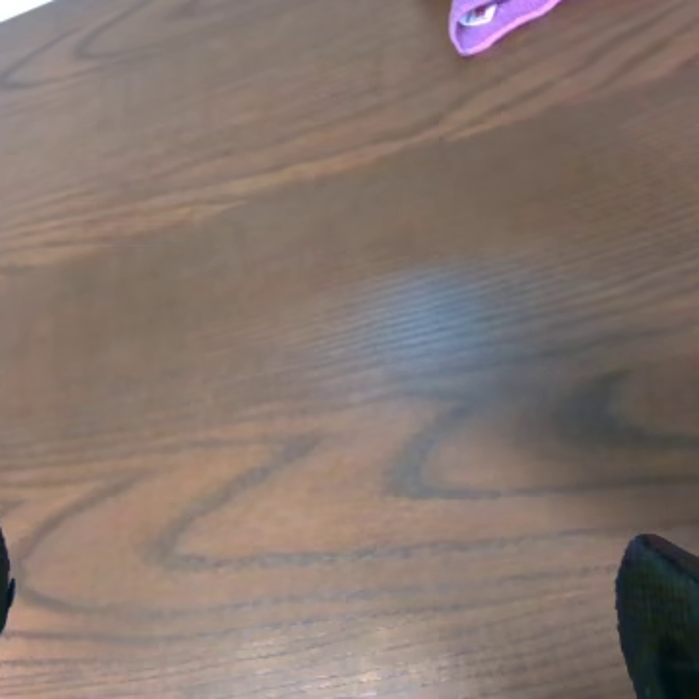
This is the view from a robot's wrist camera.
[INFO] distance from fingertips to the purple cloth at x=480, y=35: 433 mm
